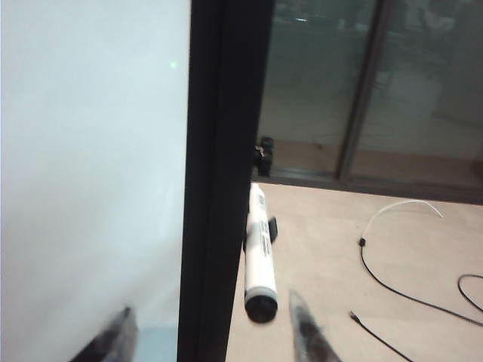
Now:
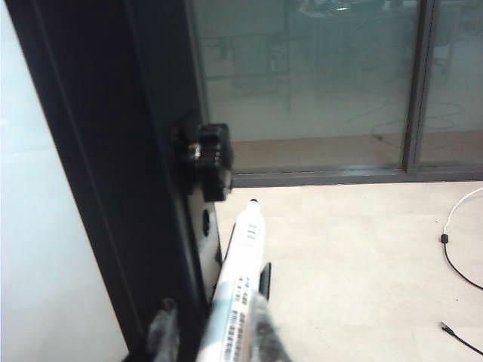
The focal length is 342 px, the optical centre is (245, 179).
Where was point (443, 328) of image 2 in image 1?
[351, 316]
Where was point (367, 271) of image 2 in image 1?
[295, 263]
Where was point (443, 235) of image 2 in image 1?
[361, 239]
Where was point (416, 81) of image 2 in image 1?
[357, 101]
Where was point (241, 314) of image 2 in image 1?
[266, 237]
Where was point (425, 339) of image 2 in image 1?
[336, 324]
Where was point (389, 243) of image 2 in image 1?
[316, 241]
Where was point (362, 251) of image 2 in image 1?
[293, 246]
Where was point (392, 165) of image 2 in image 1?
[327, 173]
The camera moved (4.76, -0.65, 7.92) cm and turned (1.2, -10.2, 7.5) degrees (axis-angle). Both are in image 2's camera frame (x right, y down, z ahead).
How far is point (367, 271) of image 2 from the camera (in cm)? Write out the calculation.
Match in image 1: (295, 263)
Lens distortion: small
Corrected for the turn = (295, 263) rotated by (-1.2, 10.2, -7.5) degrees = (372, 263)
Disparity in y = 263 - 271 = -8 px, too small to triangulate
Depth ~ 130.1 cm
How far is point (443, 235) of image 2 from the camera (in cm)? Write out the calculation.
Match in image 1: (361, 239)
Lens distortion: small
Corrected for the turn = (361, 239) rotated by (-1.2, 10.2, -7.5) degrees = (443, 231)
Disparity in y = 231 - 235 = -4 px, too small to triangulate
Depth ~ 143.2 cm
